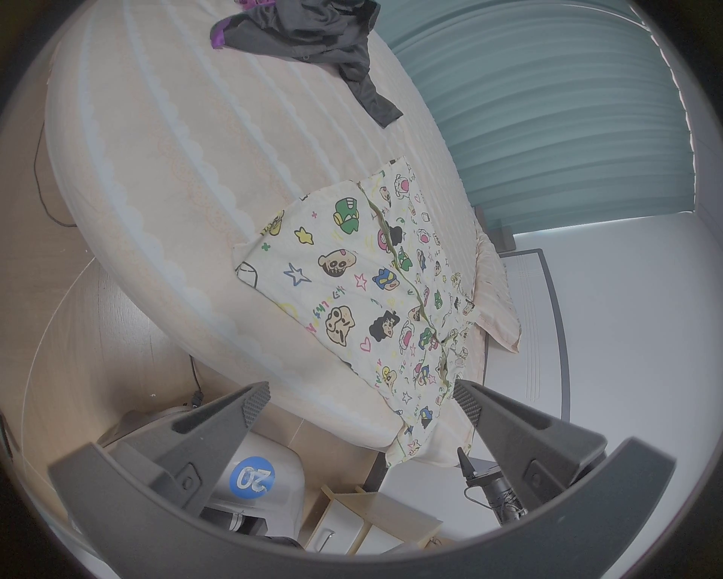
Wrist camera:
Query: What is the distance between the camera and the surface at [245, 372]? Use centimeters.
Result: 16.6 cm
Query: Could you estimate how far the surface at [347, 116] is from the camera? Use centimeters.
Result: 28.8 cm
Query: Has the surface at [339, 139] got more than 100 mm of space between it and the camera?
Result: Yep
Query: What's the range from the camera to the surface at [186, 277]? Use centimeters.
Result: 12.2 cm
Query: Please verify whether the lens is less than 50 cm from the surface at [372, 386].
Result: Yep
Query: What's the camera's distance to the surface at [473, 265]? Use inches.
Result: 34.9 in
